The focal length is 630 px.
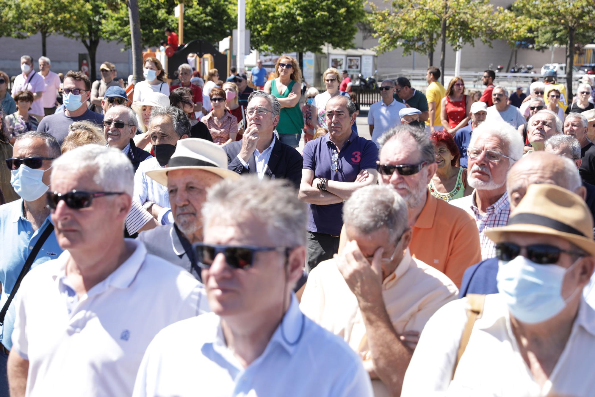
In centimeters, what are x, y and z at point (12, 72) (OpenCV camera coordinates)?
(-2108, -934, 4700)

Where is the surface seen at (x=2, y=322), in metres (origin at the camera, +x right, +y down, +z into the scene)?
(-1.67, 0.70, 3.58)

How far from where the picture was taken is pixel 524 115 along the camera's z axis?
463 inches

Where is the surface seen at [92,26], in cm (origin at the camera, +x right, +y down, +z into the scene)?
(-1359, -1138, 4216)

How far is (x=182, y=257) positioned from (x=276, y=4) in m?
33.2

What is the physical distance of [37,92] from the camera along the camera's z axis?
12914 millimetres

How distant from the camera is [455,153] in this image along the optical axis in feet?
19.7

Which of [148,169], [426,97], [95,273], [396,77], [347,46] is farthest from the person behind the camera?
[396,77]

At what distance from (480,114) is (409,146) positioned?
5691 mm

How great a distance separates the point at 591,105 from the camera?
509 inches

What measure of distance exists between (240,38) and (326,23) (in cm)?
1842

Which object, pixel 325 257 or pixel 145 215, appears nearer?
pixel 145 215

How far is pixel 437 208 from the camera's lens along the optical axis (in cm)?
377

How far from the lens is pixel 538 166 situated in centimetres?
315

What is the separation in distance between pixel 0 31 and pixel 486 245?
130 ft

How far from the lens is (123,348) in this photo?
8.30 ft

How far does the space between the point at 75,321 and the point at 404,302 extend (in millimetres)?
1461

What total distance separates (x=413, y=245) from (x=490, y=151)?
112cm

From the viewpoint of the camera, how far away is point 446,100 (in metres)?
11.6

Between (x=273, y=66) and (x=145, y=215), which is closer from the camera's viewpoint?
(x=145, y=215)

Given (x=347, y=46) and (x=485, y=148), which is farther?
(x=347, y=46)

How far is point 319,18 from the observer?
33438mm

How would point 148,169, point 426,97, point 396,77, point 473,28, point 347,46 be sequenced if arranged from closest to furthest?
1. point 148,169
2. point 426,97
3. point 473,28
4. point 347,46
5. point 396,77
